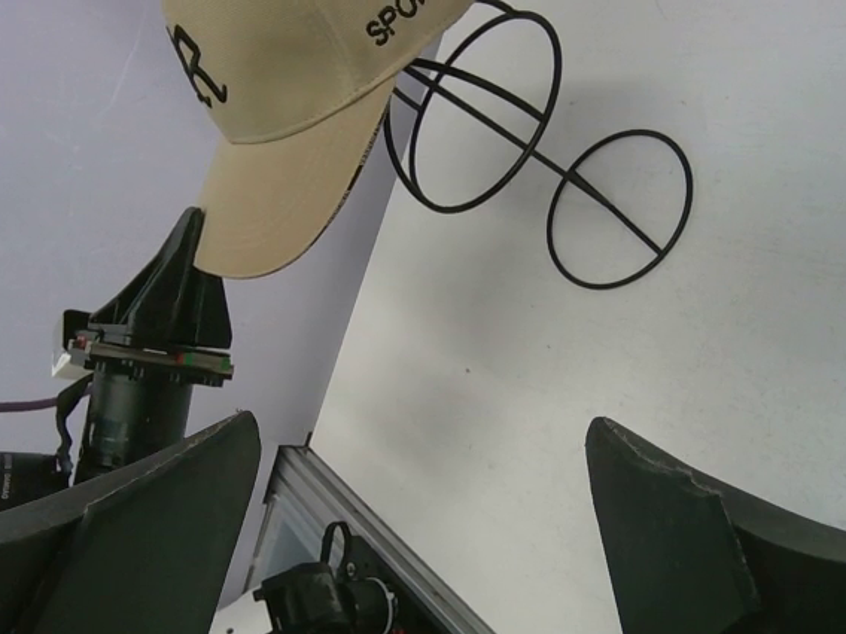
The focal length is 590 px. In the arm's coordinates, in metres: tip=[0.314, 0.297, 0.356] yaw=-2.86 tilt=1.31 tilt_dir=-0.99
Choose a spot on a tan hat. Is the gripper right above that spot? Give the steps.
Tan hat: at (291, 75)
Spot straight below the gripper: (825, 496)
Error right in the picture ≈ -0.114 m
Error up in the picture ≈ 0.195 m
Picture right, in the arm's axes = (cos(yaw), sin(yaw)) = (cos(-2.86), sin(-2.86)) = (-0.961, -0.278)
Picture up, in the arm's axes = (-sin(yaw), cos(yaw)) = (0.278, -0.961)
Move = error right × picture right + error up × picture up = -0.114 × (-0.961, -0.278) + 0.195 × (0.278, -0.961) = (0.164, -0.156) m
Goal = tip + move = (0.314, 0.297) + (0.164, -0.156) = (0.478, 0.141) m
Length of the move = √(0.164² + (-0.156)²) = 0.226 m
Lined up (within 0.02 m)? 0.226 ≥ 0.02, so no
